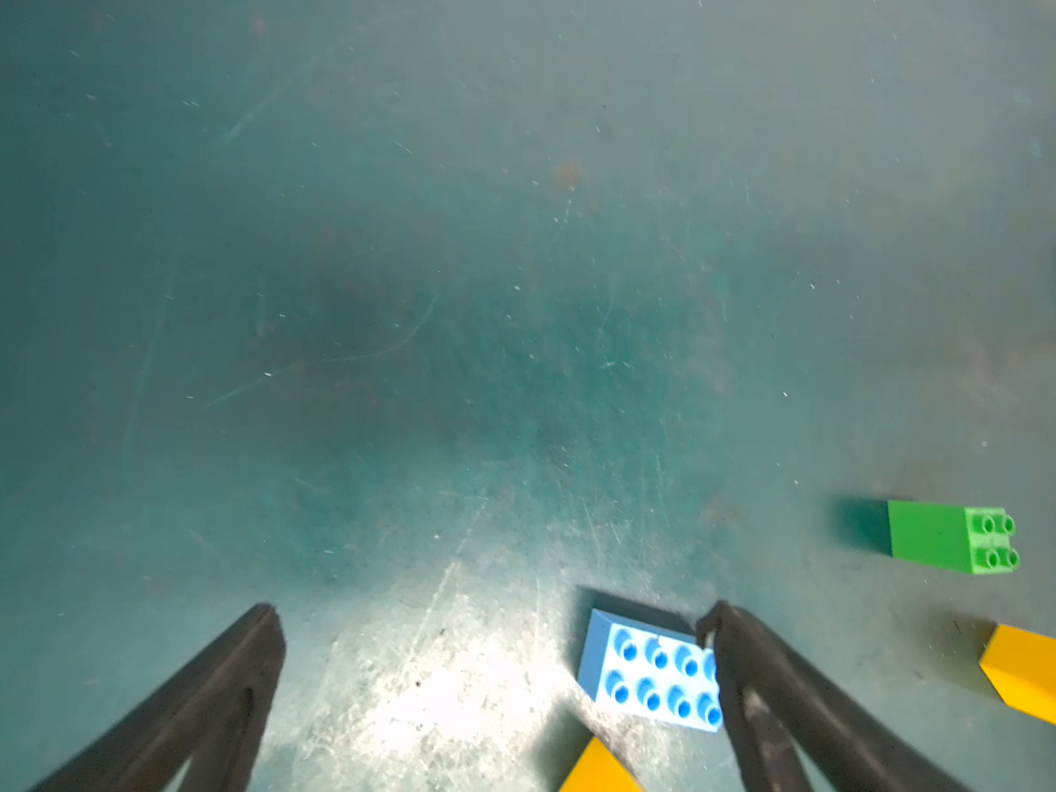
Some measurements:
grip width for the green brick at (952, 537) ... 3.2 centimetres
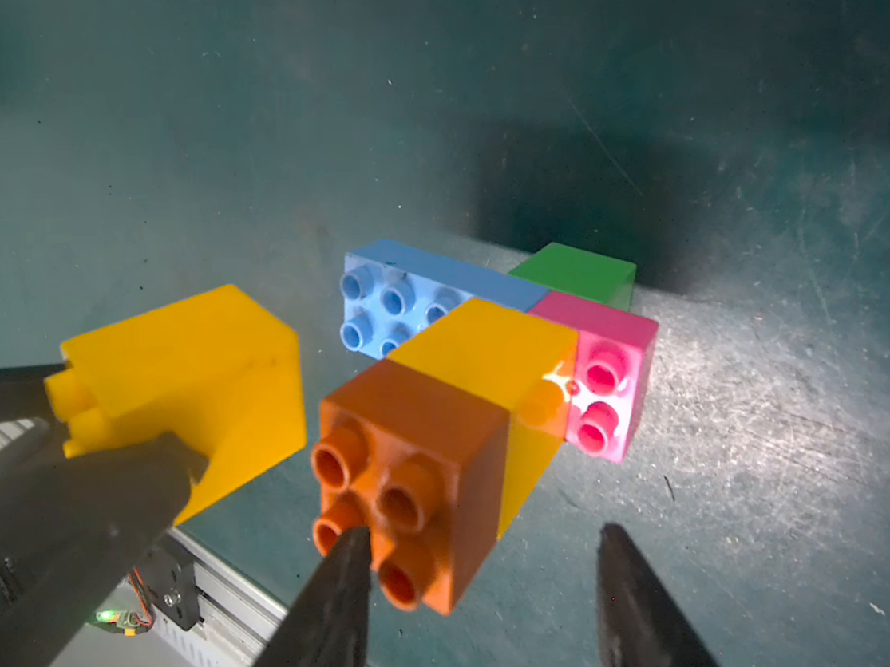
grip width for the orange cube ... 3.5 centimetres
